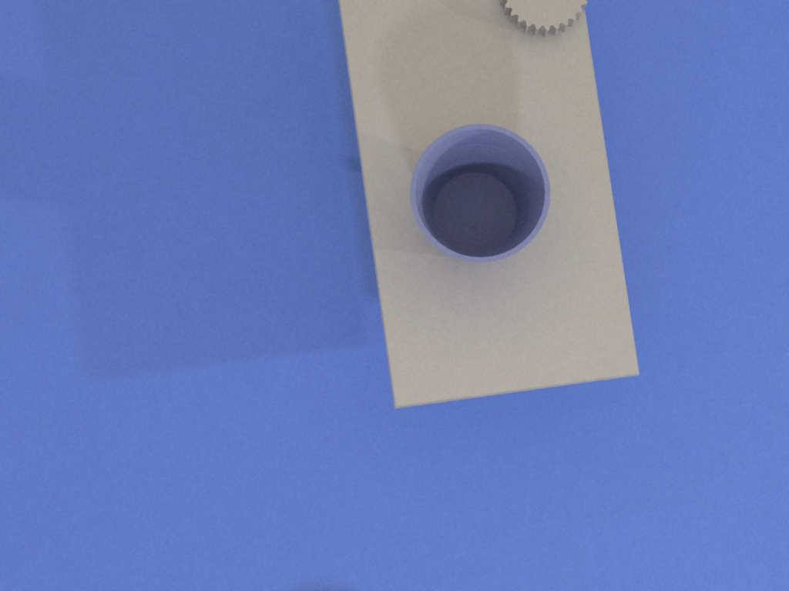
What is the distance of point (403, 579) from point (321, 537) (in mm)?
57

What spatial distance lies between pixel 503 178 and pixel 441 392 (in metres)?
0.130

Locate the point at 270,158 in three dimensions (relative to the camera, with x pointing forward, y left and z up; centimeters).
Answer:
(145.1, 7.8, 8.6)

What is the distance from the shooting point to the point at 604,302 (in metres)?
1.353

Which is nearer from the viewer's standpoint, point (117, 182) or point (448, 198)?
point (448, 198)

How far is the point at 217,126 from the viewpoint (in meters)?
1.453

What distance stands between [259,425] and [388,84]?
0.758 ft

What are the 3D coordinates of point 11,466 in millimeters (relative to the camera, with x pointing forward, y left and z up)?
(1429, 237, -106)

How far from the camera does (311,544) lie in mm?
1425

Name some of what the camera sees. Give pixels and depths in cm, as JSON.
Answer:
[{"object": "cup", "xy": [480, 193], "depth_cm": 135.5}]

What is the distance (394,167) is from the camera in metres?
1.361

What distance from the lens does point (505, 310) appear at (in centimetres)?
135.2

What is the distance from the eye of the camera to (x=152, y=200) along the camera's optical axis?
56.98 inches

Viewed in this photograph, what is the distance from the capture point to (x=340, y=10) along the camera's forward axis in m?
1.371

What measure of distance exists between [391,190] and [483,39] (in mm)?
106

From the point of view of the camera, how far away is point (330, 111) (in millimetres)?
1454

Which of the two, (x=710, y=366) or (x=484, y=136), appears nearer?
(x=484, y=136)
